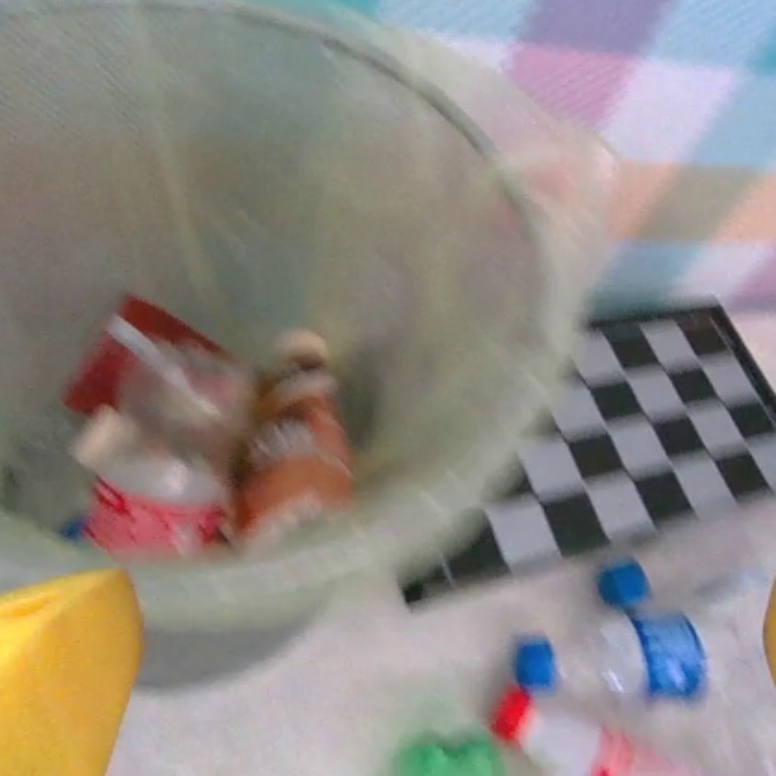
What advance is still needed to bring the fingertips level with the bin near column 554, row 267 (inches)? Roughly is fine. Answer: Roughly 8 in.
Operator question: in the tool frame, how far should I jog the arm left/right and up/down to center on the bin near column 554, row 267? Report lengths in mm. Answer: 41 mm right and 27 mm down.
